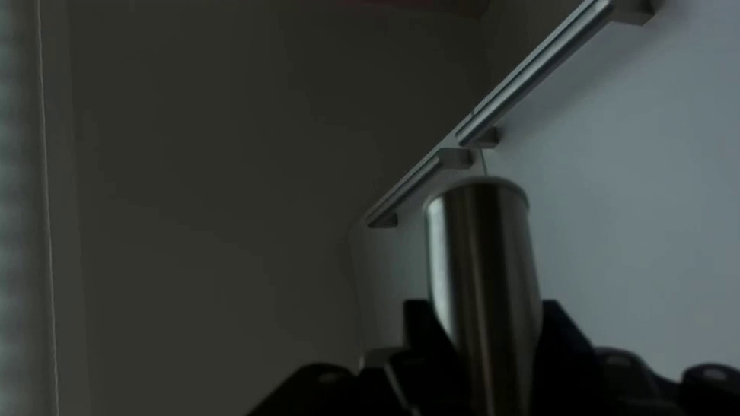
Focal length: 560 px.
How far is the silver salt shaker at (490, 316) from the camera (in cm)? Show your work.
Real size ≈ 2.6 cm
Edges: (440, 324), (542, 309)
Size in the image = √((542 - 440)² + (324 - 309)²) = 103 px
Depth = focal length × real size / size in the image = 560 × 2.6 / 103 = 14.1 cm
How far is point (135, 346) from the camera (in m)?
0.65
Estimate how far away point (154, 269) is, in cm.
67.7
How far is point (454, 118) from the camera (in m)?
0.91
